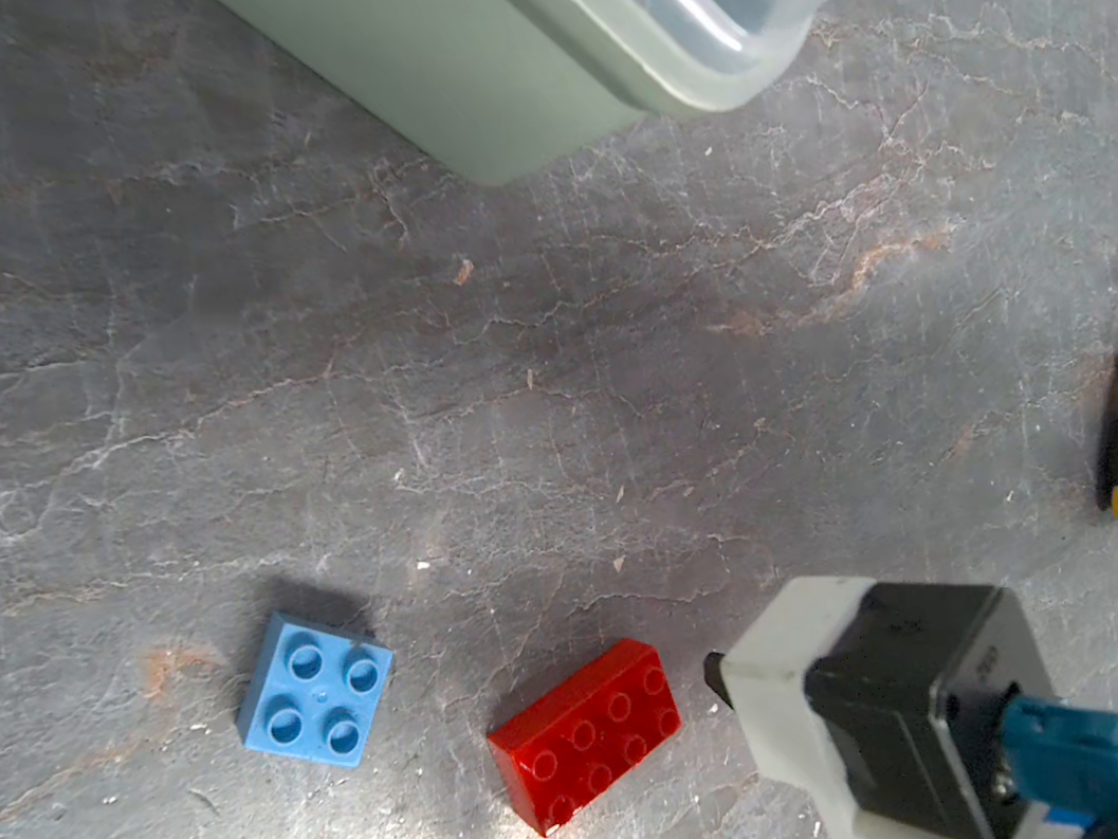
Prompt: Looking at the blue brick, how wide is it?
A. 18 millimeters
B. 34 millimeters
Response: B

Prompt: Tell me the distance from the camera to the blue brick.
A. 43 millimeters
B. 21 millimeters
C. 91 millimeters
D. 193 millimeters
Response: D

